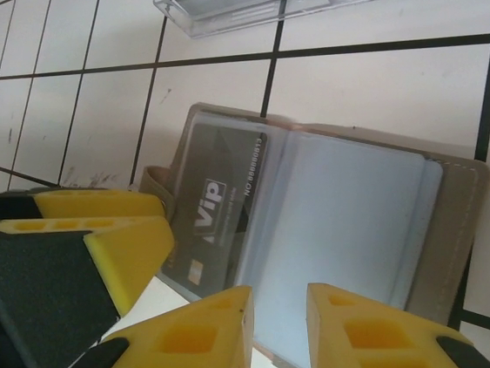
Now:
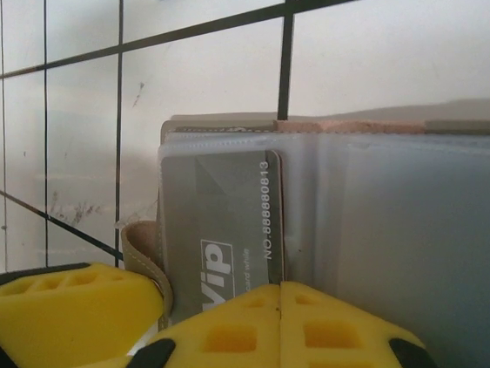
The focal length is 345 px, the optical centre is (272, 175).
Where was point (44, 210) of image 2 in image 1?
[57, 182]
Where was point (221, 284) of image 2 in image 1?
[212, 208]
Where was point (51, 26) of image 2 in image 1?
[96, 44]
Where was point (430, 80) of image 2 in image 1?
[340, 98]
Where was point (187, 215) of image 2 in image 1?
[195, 169]
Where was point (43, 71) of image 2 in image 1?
[80, 74]
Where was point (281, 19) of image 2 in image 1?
[269, 60]
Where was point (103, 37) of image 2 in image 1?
[142, 56]
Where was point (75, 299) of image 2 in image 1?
[109, 216]
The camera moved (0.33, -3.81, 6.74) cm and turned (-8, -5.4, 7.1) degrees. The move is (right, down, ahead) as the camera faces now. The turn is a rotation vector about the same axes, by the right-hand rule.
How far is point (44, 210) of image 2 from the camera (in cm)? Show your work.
Match in image 1: (57, 182)
Lens distortion: small
With the camera's turn undone = (57, 182) rotated by (8, 5.4, -7.1) degrees = (99, 158)
Disparity in x = 99 − 44 = 55 px
Pixels from centre = 99 − 272 = -173 px
Depth = (focal length × move right − pixels from centre × move ahead) / disparity = (345 × 0.33 − (-173) × 6.74) / 55 = (113.85 − (-1166.02)) / 55 = 1279.87 / 55 = 23.3 cm
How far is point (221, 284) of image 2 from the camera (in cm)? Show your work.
Match in image 1: (212, 208)
Lens distortion: small
With the camera's turn undone = (212, 208) rotated by (8, 5.4, -7.1) degrees = (247, 165)
Disparity in y = 165 − 284 = -119 px
Pixels from centre = 165 − 175 = -10 px
Depth = (focal length × move down − pixels from centre × move ahead) / disparity = (345 × (-3.81) − (-10) × 6.74) / (-119) = (-1314.45 − (-67.4)) / (-119) = -1247.05 / (-119) = 10.5 cm
